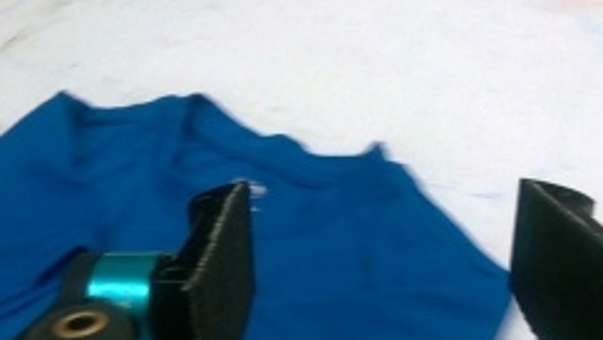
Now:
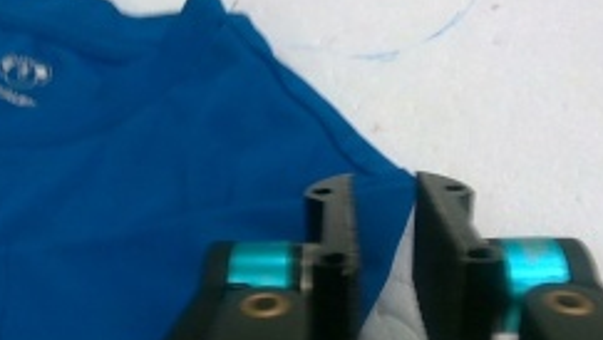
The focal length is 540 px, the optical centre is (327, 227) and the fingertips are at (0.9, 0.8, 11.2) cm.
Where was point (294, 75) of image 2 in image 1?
[434, 202]
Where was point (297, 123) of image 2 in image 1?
[442, 237]
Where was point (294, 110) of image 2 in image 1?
[439, 229]
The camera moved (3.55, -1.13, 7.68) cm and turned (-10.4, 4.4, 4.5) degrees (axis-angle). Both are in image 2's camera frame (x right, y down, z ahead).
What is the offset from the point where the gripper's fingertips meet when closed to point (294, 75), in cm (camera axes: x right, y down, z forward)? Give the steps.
Same point in image 1: (434, 202)
Lens distortion: small
With the camera's turn undone = (434, 202) rotated by (10.4, -4.4, -4.5) degrees = (387, 96)
Parallax in x = 387 - 294 = 93 px
Pixels from centre = 387 - 327 = 60 px
Depth = (focal length * move right - pixels from centre * move ahead) / parallax = (540 * 3.55 - 60 * 7.68) / 93 = (1917 - 460.8) / 93 = 1456.2 / 93 = 15.7 cm
Right of the camera = (x - centre x) * depth / focal length = (294 - 327) * 15.7 / 540 = -1.0 cm
Down from the camera = (y - centre y) * depth / focal length = (75 - 227) * 15.7 / 540 = -4.4 cm
From the fingertips = (right, down, depth) - fingertips = (-1.0, -4.4, 15.7) - (0.9, 0.8, 11.2) = (-1.9, -5.2, 4.5) cm
Between the fingers? no
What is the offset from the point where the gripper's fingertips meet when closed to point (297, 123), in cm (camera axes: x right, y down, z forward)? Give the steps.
Same point in image 1: (442, 237)
Lens distortion: small
With the camera's turn undone = (442, 237) rotated by (10.4, -4.4, -4.5) degrees = (397, 131)
Parallax in x = 397 - 297 = 100 px
Pixels from centre = 397 - 327 = 70 px
Depth = (focal length * move right - pixels from centre * move ahead) / parallax = (540 * 3.55 - 70 * 7.68) / 100 = (1917 - 537.6) / 100 = 1379.4 / 100 = 13.8 cm
Right of the camera = (x - centre x) * depth / focal length = (297 - 327) * 13.8 / 540 = -0.8 cm
Down from the camera = (y - centre y) * depth / focal length = (123 - 227) * 13.8 / 540 = -2.7 cm
From the fingertips = (right, down, depth) - fingertips = (-0.8, -2.7, 13.8) - (0.9, 0.8, 11.2) = (-1.7, -3.5, 2.6) cm
Between the fingers? no
